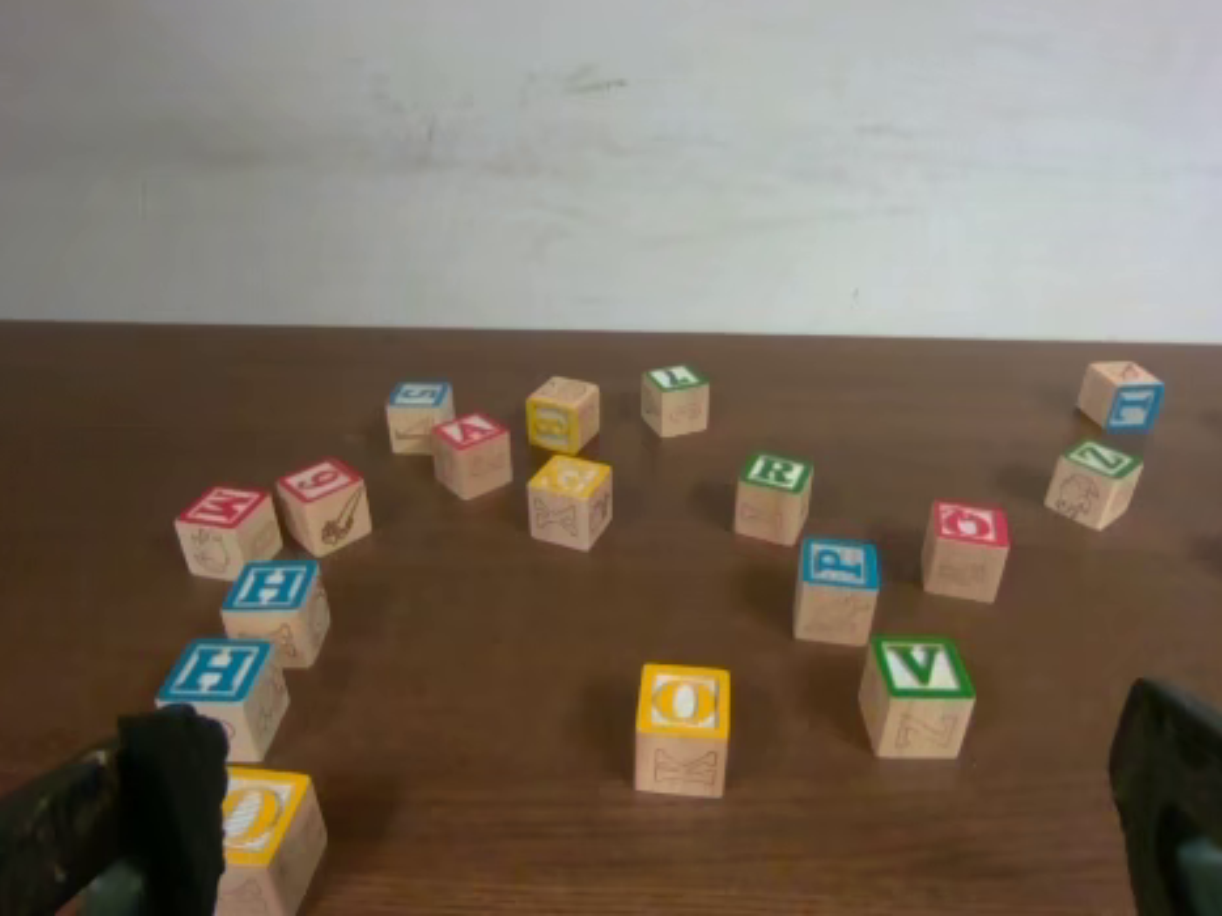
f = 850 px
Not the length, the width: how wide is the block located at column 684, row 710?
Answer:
1.2 in
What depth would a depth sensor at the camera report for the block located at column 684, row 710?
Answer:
11.1 in
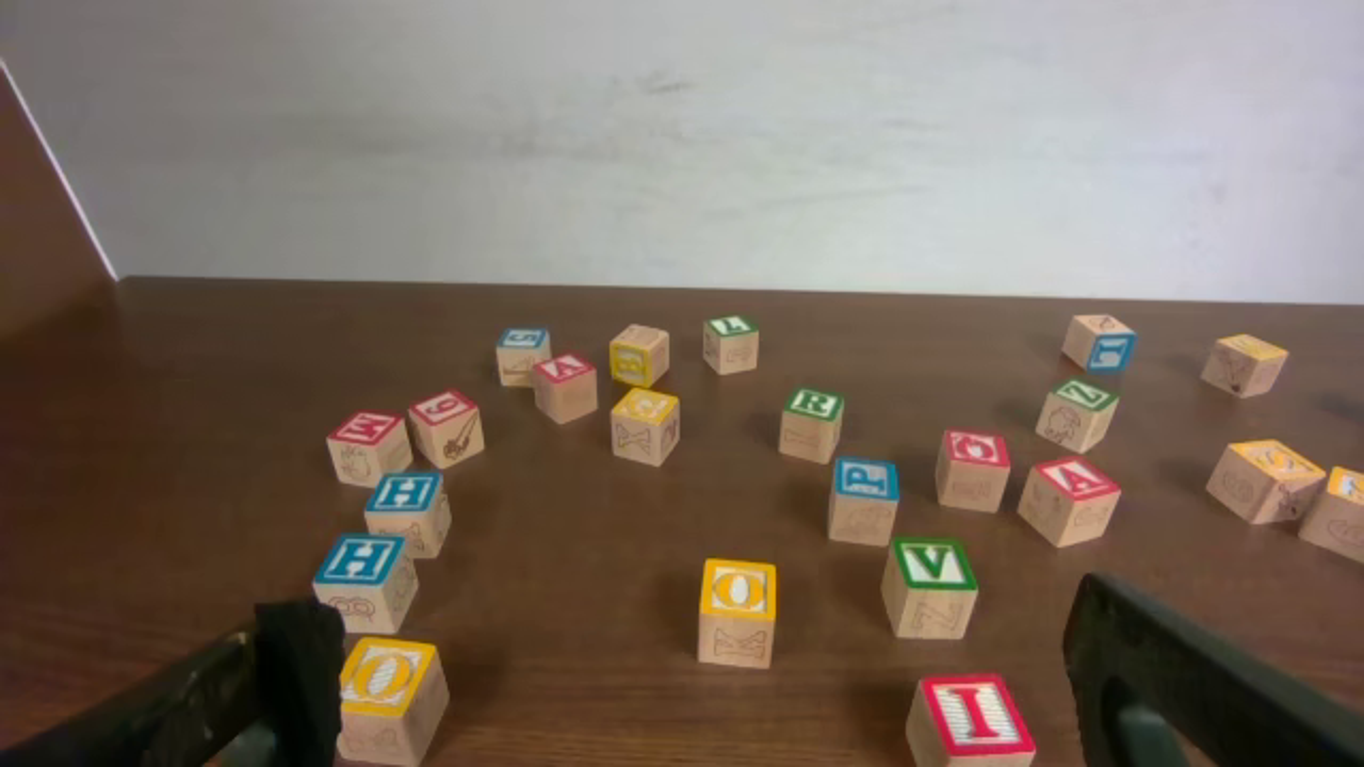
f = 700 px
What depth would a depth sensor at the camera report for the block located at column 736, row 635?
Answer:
11.0 in
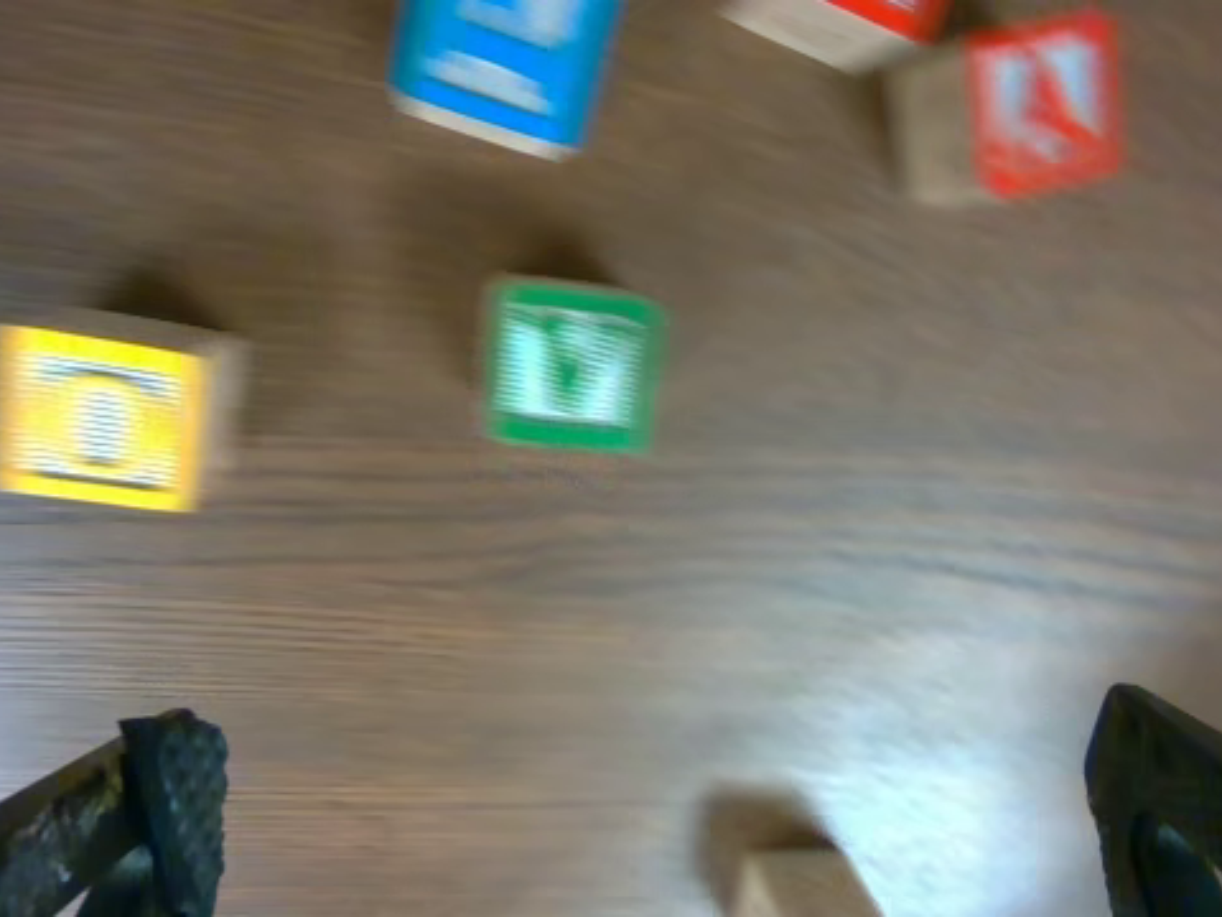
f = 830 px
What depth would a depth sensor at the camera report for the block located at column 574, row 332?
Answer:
6.2 in
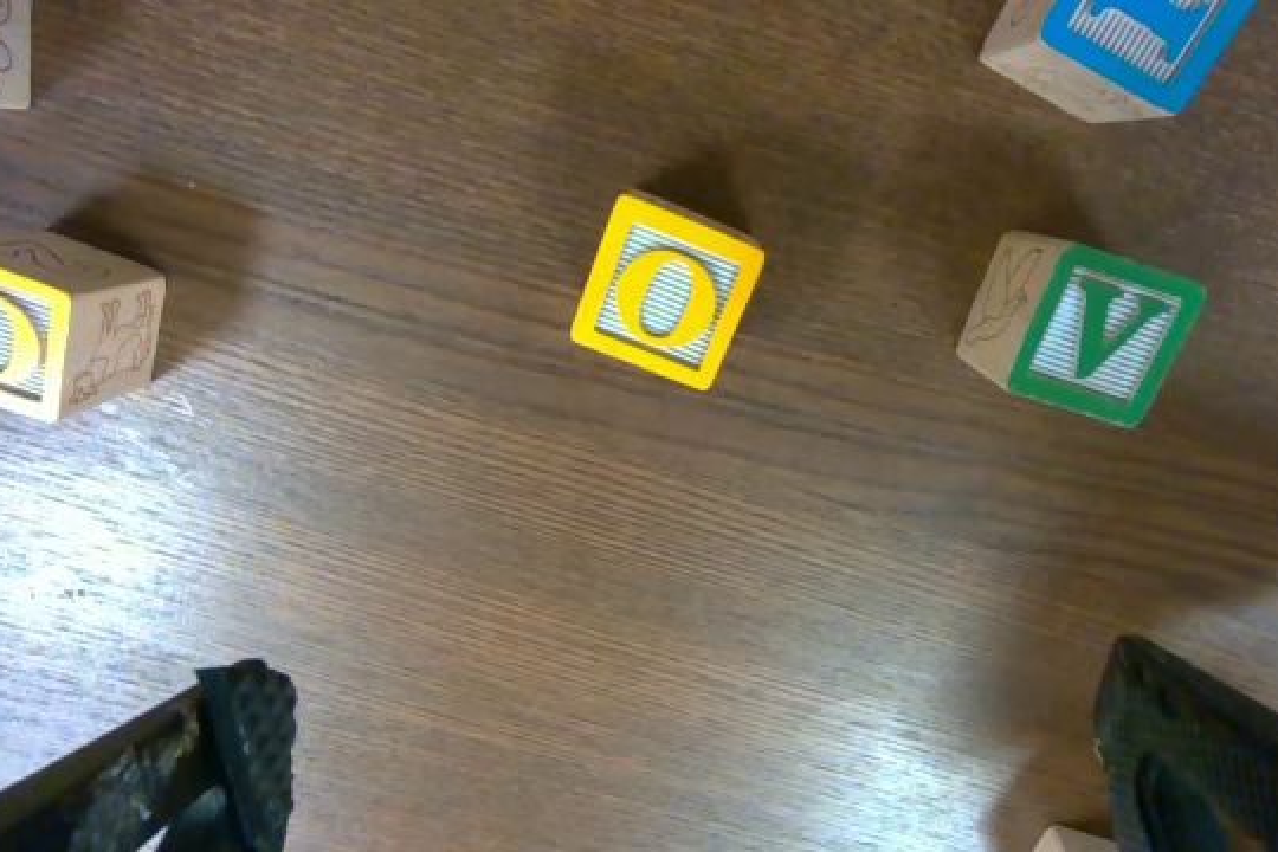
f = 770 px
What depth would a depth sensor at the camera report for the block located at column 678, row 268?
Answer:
5.8 in
